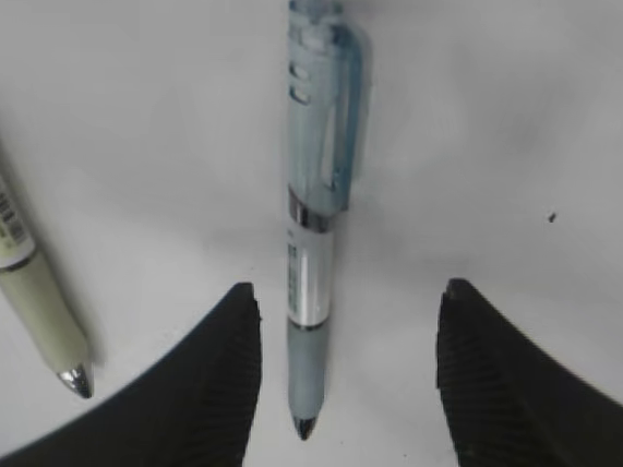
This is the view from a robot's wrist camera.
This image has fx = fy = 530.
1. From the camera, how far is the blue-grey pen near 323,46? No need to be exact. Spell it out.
Eleven centimetres.
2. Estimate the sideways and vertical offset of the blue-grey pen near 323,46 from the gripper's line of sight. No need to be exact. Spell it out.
Zero centimetres to the left, five centimetres up.
